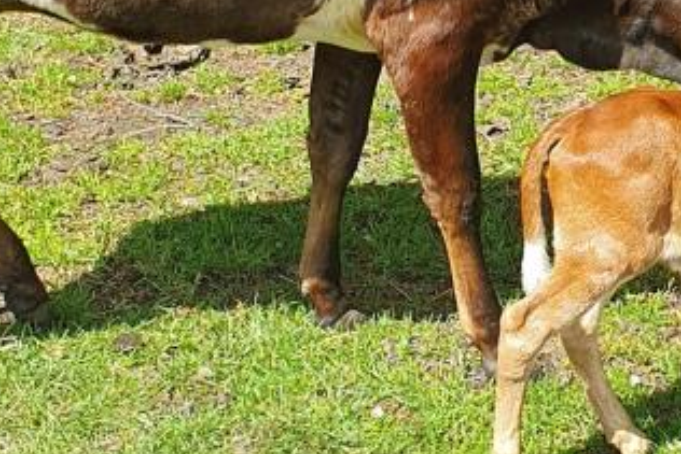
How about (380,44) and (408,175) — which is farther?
(408,175)

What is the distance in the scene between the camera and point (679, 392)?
20.6 feet

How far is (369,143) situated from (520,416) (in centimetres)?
262

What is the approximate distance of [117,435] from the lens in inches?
242

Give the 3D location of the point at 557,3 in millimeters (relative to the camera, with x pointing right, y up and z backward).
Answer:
(750, 776, -6505)

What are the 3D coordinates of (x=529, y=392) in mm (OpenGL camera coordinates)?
(624, -549, -6263)

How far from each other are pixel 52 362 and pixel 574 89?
118 inches

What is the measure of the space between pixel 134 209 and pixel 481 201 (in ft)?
4.96

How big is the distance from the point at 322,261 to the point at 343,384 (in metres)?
0.67

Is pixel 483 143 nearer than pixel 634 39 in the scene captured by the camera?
No

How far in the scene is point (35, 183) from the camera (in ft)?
25.9

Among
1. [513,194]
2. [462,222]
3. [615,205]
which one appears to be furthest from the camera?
[513,194]

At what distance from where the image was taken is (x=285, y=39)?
647 cm

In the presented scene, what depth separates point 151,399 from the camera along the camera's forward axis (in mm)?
6346

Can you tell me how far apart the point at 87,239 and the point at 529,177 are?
2345 millimetres

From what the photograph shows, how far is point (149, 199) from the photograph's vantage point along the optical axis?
304 inches

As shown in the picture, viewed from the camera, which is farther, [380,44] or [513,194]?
[513,194]

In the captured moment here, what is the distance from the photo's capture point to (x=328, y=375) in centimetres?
642

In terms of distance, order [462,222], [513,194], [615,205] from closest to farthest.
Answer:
[615,205], [462,222], [513,194]

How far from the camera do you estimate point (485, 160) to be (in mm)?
7934

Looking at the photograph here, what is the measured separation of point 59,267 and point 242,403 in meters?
1.31

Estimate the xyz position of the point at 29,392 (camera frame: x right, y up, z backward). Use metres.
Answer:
(-1.03, -0.55, -6.36)

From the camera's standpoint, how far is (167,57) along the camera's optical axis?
8903 millimetres
